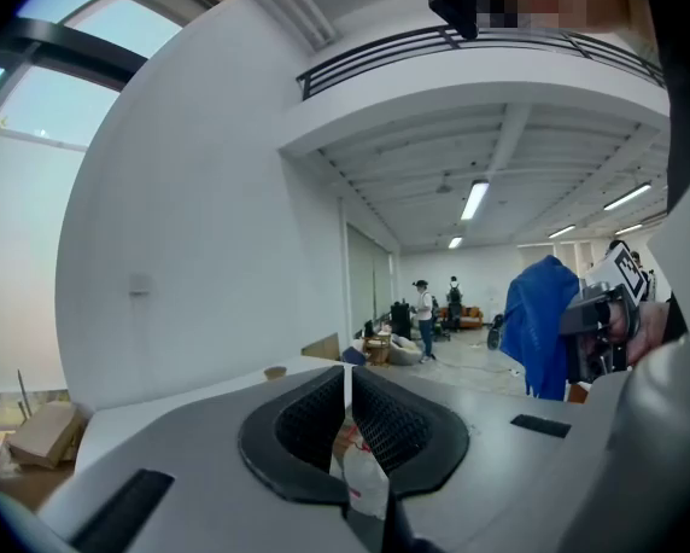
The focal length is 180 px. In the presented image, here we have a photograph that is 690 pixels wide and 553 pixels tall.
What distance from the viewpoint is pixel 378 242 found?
14.117 ft

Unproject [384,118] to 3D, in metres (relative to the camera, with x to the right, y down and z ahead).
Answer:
(0.280, -1.117, 1.039)

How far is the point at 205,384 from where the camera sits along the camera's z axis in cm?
70.5

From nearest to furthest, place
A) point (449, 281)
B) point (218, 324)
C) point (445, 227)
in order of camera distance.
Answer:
point (218, 324) < point (445, 227) < point (449, 281)

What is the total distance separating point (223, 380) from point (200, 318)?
37.3 centimetres

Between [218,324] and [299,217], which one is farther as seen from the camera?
[299,217]

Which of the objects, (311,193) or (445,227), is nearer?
(311,193)

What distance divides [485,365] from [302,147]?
4060mm

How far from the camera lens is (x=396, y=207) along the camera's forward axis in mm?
3034

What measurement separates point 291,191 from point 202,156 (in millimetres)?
779

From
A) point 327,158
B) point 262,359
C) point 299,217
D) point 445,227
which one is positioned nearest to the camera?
point 262,359

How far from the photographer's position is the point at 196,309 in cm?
73.6

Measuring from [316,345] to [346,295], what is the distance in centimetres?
80.5

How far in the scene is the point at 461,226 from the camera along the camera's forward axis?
3.895m

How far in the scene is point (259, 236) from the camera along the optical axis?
3.745 feet

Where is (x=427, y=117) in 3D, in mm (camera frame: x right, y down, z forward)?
(713, -1364, 1192)

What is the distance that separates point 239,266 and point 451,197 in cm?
311.3

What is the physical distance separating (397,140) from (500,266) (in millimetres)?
5321

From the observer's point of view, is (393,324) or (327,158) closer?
(327,158)

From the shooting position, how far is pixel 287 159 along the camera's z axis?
140.0 cm

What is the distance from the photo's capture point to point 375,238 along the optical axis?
13.207 ft

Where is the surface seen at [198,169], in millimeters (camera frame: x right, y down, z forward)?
(-785, -576, 735)

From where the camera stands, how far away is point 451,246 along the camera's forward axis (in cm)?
466.4
